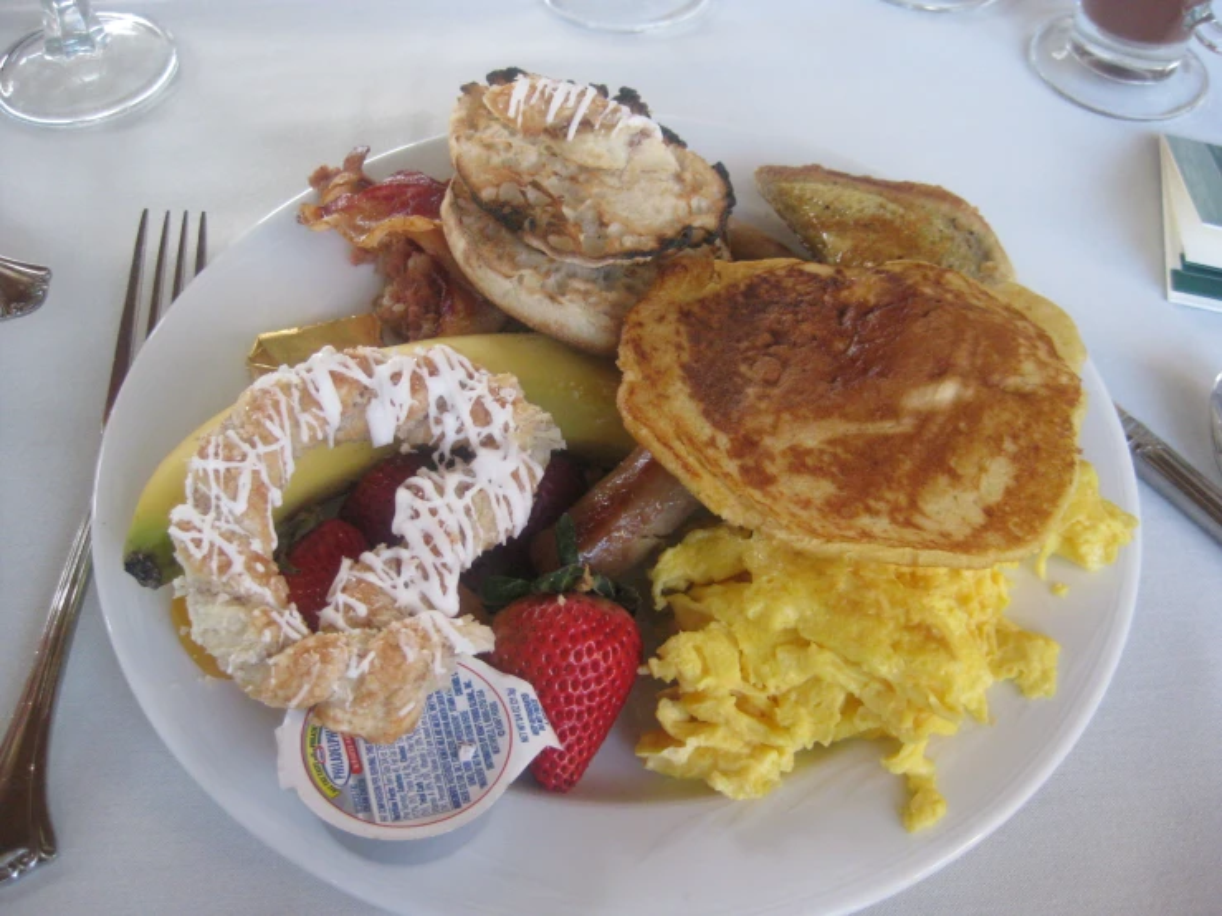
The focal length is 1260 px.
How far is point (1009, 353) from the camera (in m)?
0.315
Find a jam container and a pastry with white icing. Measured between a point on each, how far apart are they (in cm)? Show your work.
Jam container: pixel (419, 761), depth ≈ 27.2 cm
Pastry with white icing: pixel (382, 584), depth ≈ 27.8 cm
Difference across the image ≈ 3.9 cm
Depth difference = 27.8 - 27.2 = 0.6 cm
Straight-line distance = sqrt(difference across the image^2 + depth difference^2) = sqrt(3.9^2 + 0.6^2) = 3.9 cm
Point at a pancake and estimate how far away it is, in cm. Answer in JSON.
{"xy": [857, 409], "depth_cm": 30.5}
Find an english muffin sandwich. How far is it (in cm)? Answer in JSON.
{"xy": [574, 202], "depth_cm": 32.9}
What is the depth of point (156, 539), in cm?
28.9
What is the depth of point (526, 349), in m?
0.338
